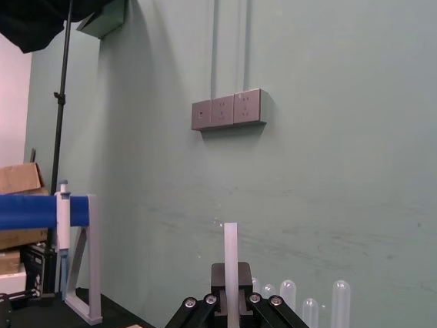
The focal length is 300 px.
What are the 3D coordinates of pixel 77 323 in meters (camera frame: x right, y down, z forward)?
(-0.305, 0.344, 0.642)

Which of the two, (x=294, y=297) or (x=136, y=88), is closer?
(x=294, y=297)

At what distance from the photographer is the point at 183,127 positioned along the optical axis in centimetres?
106.8

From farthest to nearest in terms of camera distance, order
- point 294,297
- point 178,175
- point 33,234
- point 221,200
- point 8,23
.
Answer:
1. point 33,234
2. point 8,23
3. point 178,175
4. point 221,200
5. point 294,297

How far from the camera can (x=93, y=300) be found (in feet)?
2.142

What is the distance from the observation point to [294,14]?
797 mm

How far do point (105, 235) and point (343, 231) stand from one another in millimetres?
1100

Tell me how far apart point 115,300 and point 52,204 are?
0.815 m

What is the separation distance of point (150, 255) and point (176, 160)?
37.6 cm

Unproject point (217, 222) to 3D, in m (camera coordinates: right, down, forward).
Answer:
(-0.004, 0.178, 0.918)

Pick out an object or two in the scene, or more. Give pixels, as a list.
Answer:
- rod (231, 244)

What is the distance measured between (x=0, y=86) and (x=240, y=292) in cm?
284.8

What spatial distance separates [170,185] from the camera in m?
1.088

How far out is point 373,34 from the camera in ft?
2.149

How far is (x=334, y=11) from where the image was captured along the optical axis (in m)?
0.720

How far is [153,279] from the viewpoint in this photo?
43.66 inches

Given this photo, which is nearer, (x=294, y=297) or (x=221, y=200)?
(x=294, y=297)

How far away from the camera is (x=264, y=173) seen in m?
0.817
